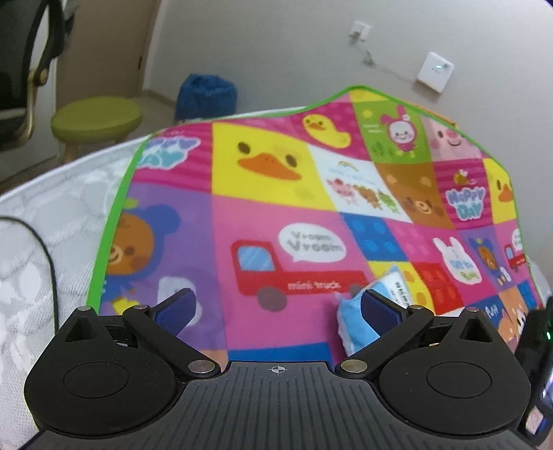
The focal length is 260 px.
<question>How far back from the lens is pixel x=355, y=177? No need to be exact.</question>
<answer>20 in</answer>
<question>Compute the depth of pixel x=231, y=323 in camera coordinates. No need to be exact.</question>
<answer>8 in</answer>
<question>Tell me the distance between the camera and pixel x=339, y=239. No need to be exact.</question>
<answer>13 in</answer>
<question>Can you see whether pixel x=270, y=306 or pixel x=470, y=187 is farther from the camera?</question>
<answer>Pixel x=470, y=187</answer>
<question>Report the point-to-point distance between pixel x=270, y=306 and pixel x=421, y=425. No need to be exact.</question>
<answer>8 in</answer>
